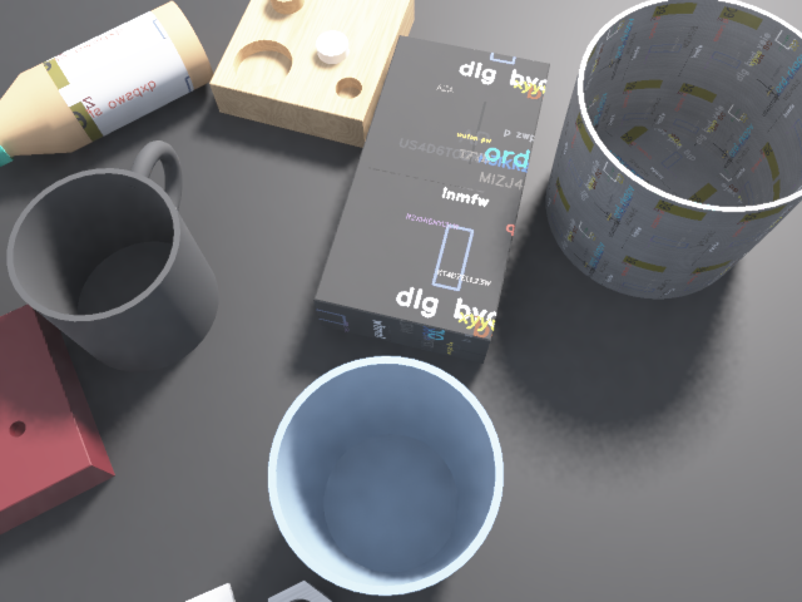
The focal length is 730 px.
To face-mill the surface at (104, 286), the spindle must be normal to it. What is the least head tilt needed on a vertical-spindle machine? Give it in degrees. 0 degrees.
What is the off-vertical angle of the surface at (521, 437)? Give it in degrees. 90 degrees.
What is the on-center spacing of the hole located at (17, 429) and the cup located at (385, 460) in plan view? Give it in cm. 19 centimetres.
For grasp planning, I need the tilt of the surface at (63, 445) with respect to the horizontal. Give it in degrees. 0 degrees.
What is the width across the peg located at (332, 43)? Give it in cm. 2 centimetres.
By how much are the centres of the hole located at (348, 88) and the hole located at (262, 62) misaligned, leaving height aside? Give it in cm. 6 centimetres.
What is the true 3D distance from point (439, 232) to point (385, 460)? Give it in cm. 13 centimetres.
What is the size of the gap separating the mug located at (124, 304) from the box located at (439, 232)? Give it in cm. 6 centimetres.
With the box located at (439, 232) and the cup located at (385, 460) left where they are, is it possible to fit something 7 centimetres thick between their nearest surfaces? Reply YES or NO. NO.
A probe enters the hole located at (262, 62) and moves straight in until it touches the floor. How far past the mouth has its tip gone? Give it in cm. 1 centimetre.
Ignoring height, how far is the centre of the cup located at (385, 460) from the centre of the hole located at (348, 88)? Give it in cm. 25 centimetres.
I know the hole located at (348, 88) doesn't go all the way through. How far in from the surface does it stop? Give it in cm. 1 centimetre.
